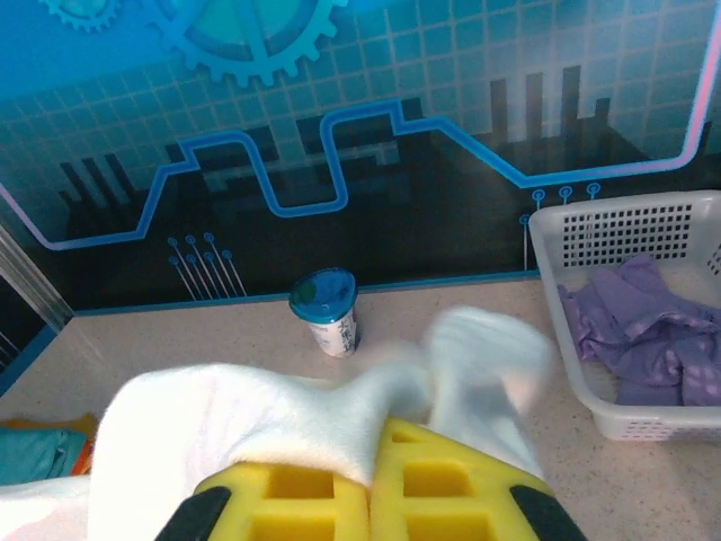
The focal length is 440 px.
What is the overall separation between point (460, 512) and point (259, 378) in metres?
0.05

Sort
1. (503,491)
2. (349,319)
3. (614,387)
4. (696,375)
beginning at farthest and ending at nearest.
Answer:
(349,319) > (614,387) > (696,375) > (503,491)

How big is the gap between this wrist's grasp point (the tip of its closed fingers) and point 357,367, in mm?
535

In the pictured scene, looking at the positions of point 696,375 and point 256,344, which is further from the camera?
point 256,344

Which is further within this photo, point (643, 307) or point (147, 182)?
point (147, 182)

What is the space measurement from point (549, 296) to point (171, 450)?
47.2 centimetres

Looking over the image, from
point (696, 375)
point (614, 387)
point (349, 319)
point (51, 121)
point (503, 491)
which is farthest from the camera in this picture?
point (51, 121)

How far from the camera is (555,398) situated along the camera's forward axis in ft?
1.69

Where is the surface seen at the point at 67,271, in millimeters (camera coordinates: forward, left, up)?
(856, 579, 8)

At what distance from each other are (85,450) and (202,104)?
48.4cm

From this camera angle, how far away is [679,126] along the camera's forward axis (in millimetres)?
550

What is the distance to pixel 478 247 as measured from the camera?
2.298 ft

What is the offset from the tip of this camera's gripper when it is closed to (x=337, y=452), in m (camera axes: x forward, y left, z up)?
(-0.021, 0.005, 0.006)

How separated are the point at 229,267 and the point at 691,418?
68.4 cm

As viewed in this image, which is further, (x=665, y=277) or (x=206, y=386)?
(x=665, y=277)

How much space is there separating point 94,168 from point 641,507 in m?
0.85

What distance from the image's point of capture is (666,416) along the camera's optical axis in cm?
37.9

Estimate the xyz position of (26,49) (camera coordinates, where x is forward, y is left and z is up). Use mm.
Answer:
(600, 461, 310)

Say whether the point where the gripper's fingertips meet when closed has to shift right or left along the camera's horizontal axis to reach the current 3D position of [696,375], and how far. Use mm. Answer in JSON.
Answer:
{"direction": "right", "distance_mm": 328}

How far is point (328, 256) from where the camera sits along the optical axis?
749 millimetres

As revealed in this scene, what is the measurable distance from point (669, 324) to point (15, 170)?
0.98 meters

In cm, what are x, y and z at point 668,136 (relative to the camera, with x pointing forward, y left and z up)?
(56.0, -39.3, 17.7)

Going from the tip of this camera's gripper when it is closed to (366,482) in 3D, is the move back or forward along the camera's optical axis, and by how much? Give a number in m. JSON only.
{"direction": "back", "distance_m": 0.029}

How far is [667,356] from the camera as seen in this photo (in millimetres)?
455

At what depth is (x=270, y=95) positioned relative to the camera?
59.7cm

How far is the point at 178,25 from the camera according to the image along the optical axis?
55.7 cm

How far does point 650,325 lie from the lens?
489mm
